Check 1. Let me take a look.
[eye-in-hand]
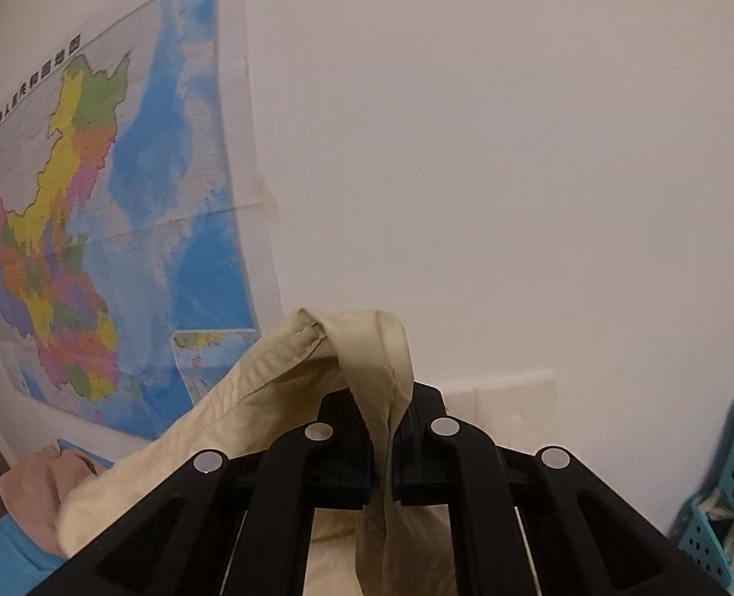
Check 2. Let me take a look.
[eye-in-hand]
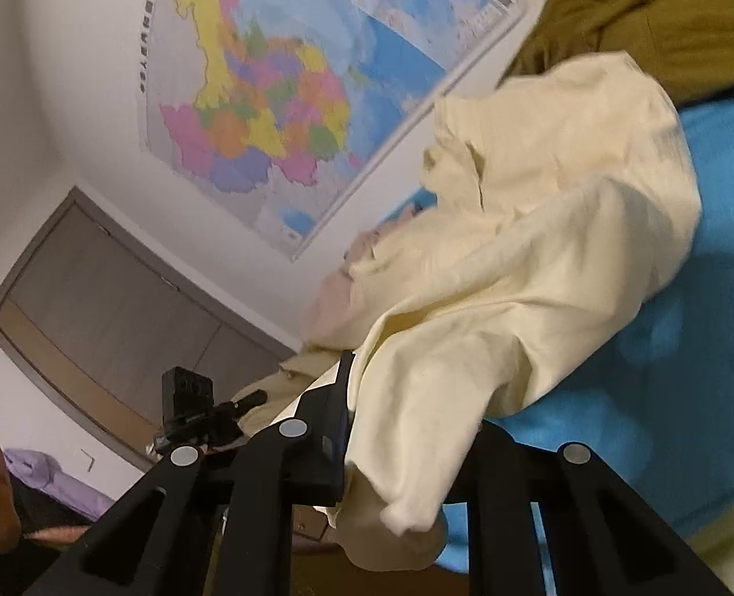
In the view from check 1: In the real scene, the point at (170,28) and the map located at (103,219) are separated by twenty-four centimetres, point to point.
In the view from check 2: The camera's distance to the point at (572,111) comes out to twenty-two centimetres.
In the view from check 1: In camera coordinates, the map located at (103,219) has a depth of thirty-five centimetres.
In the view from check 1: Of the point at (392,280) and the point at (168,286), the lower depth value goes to the point at (392,280).
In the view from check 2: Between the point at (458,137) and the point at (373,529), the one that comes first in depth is the point at (373,529).
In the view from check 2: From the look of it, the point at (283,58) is fifty centimetres from the camera.
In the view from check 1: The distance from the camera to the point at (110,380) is forty-six centimetres.
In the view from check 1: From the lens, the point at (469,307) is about twenty-eight centimetres away.
